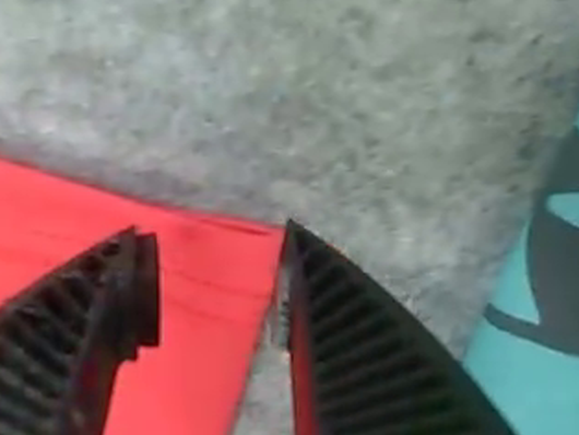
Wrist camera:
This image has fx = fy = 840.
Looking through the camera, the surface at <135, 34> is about 12.4 cm away.
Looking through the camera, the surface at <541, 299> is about 13.3 cm away.
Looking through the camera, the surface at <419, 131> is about 13.3 cm away.
